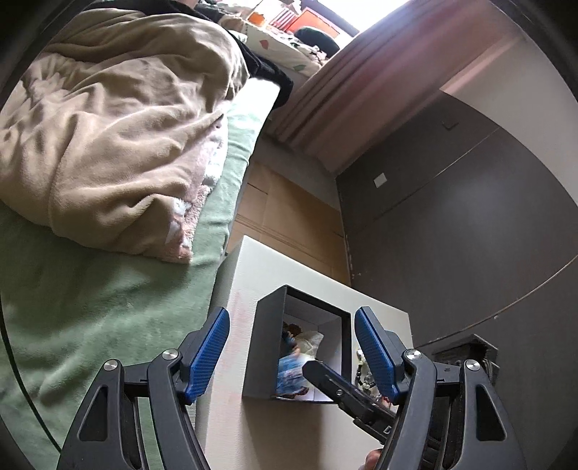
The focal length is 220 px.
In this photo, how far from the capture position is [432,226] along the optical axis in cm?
85.3

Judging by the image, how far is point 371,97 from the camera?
1.11m

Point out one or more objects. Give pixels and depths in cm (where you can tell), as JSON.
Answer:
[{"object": "white bench", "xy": [253, 264], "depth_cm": 28.3}, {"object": "box", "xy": [261, 347], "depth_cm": 20.1}, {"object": "bed", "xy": [90, 289]}]

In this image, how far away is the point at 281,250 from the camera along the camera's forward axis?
977mm

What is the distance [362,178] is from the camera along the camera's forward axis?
55.95 inches

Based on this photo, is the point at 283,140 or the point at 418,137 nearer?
the point at 418,137

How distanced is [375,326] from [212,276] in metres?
0.20

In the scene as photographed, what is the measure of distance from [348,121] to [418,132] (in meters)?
0.48

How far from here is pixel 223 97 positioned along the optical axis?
37.5 centimetres

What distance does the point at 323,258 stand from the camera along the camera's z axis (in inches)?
44.15

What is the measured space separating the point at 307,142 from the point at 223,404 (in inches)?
61.86

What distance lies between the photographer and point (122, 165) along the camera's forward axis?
0.526ft

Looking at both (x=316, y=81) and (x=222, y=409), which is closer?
(x=222, y=409)

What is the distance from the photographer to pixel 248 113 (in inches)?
20.12

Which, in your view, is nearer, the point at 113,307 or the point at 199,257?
the point at 113,307

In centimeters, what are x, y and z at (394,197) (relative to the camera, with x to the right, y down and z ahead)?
(57.6, -30.1, 111.7)

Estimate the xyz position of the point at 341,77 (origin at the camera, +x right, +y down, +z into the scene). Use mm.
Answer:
(300, -1041, 1005)

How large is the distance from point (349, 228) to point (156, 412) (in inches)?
54.26
